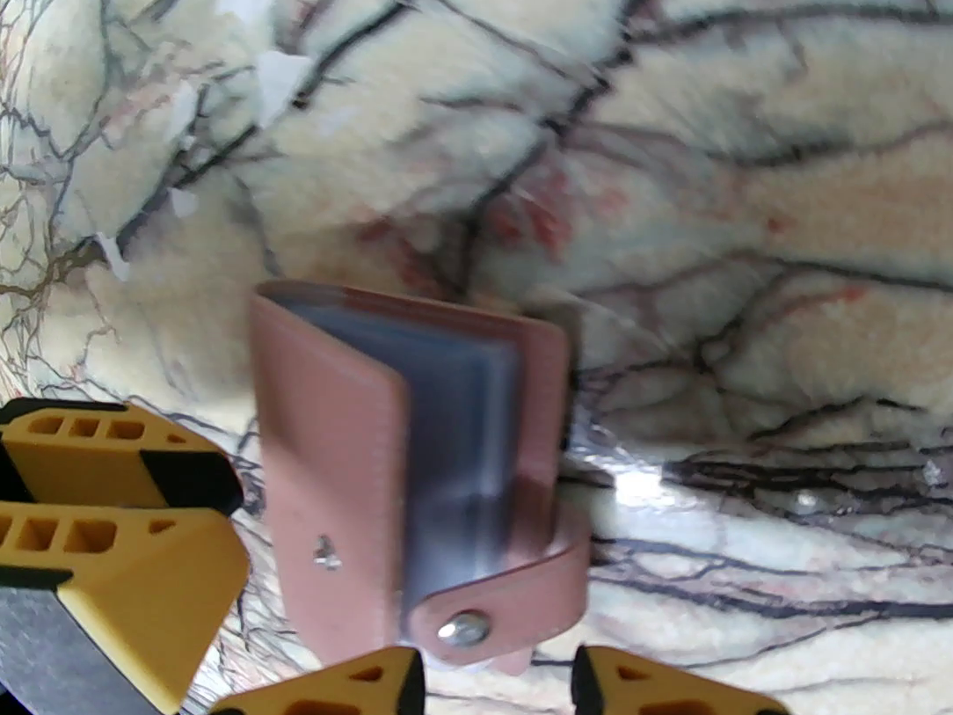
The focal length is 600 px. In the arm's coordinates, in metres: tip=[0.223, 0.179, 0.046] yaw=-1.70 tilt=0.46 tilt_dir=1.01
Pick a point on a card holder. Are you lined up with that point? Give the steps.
Card holder: pixel (459, 513)
Where the gripper would land: (580, 521)
Error right in the image ≈ -0.021 m
Error up in the image ≈ 0.006 m
Image right, in the arm's axes = (cos(yaw), sin(yaw)) = (cos(-1.70), sin(-1.70)) = (-0.129, -0.992)
Image up, in the arm's axes = (-sin(yaw), cos(yaw)) = (0.992, -0.129)
Move = error right × image right + error up × image up = -0.021 × (-0.129, -0.992) + 0.006 × (0.992, -0.129) = (0.009, 0.020) m
Goal = tip + move = (0.223, 0.179) + (0.009, 0.020) = (0.232, 0.199) m
Distance to move = √(0.009² + 0.020²) = 0.022 m
Lined up (within 0.02 m)? 0.022 ≥ 0.02, so no
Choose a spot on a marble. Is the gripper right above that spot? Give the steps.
Marble: pixel (791, 141)
Where the gripper would land: (580, 521)
Error right in the image ≈ 0.035 m
Error up in the image ≈ 0.079 m
Image right, in the arm's axes = (cos(yaw), sin(yaw)) = (cos(-1.70), sin(-1.70)) = (-0.129, -0.992)
Image up, in the arm's axes = (-sin(yaw), cos(yaw)) = (0.992, -0.129)
Move = error right × image right + error up × image up = 0.035 × (-0.129, -0.992) + 0.079 × (0.992, -0.129) = (0.074, -0.045) m
Goal = tip + move = (0.223, 0.179) + (0.074, -0.045) = (0.297, 0.134) m
Distance to move = √(0.074² + (-0.045)²) = 0.087 m
Lined up (within 0.02 m)? 0.087 ≥ 0.02, so no
